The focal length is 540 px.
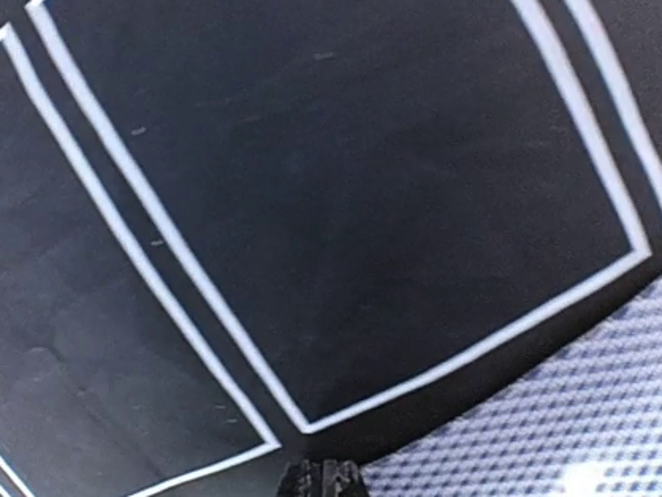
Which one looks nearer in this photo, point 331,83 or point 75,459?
point 331,83

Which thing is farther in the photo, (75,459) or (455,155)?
(75,459)

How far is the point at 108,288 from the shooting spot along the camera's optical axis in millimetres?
94

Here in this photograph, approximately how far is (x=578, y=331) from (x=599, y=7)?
5.5 cm

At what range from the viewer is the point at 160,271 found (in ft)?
0.301

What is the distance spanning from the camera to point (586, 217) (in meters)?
0.082

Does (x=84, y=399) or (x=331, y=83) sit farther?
(x=84, y=399)

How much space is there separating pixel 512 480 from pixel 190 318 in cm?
6.5

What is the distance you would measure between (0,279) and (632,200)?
119mm

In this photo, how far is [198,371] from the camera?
9.7 centimetres

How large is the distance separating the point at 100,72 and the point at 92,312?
45 mm

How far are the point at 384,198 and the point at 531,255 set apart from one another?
0.026 metres

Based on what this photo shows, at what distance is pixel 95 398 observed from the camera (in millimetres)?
101

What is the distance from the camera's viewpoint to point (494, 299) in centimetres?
8.7

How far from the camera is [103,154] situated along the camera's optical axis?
0.284 ft

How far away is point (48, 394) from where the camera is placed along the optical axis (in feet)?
0.334

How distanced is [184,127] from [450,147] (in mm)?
43

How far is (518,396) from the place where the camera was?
9.0 centimetres

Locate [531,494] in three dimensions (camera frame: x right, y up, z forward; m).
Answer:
(0.037, -0.046, 0.088)

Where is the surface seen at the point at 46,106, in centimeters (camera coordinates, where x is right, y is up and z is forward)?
(-5.1, 2.5, 8.5)

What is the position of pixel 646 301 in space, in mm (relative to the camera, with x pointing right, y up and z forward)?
(55, -10, 83)
